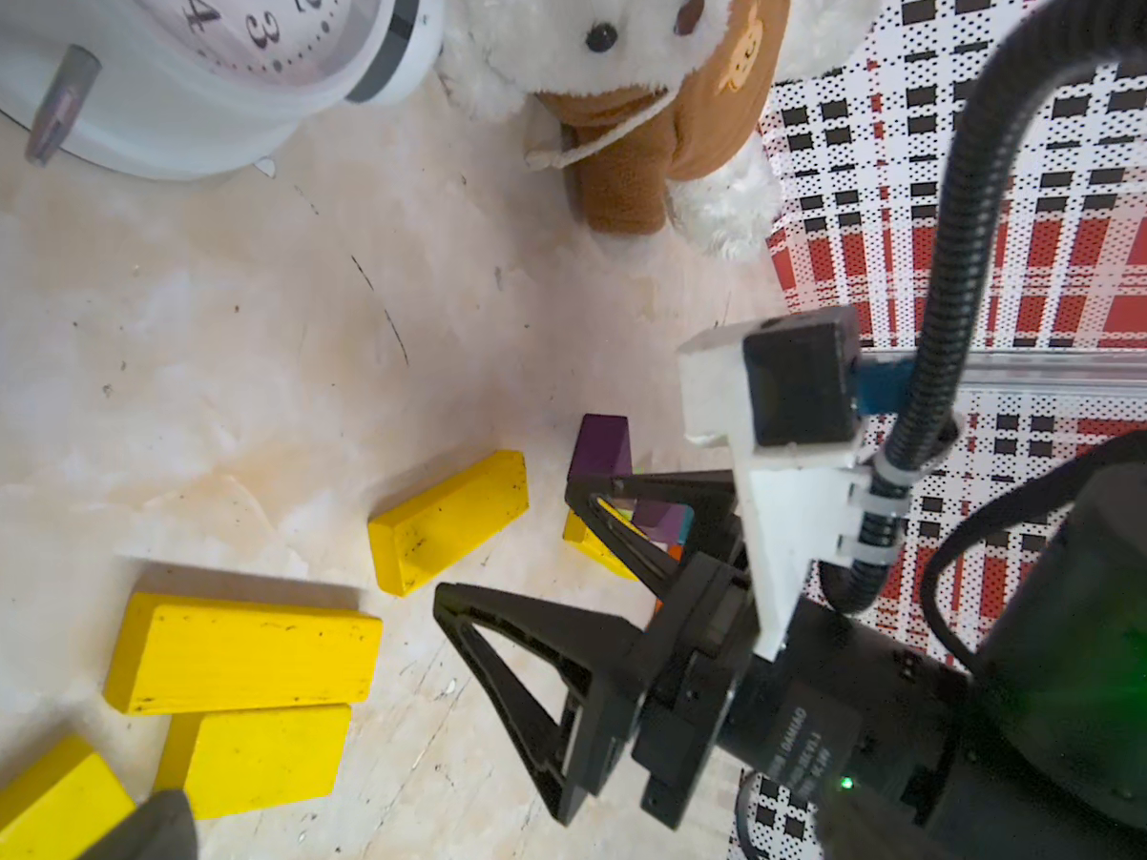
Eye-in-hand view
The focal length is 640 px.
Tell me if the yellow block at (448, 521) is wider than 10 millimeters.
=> yep
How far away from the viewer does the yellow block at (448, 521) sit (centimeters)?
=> I'd estimate 27.2 centimeters.
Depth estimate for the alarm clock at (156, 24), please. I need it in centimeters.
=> It's roughly 12.8 centimeters from the lens.
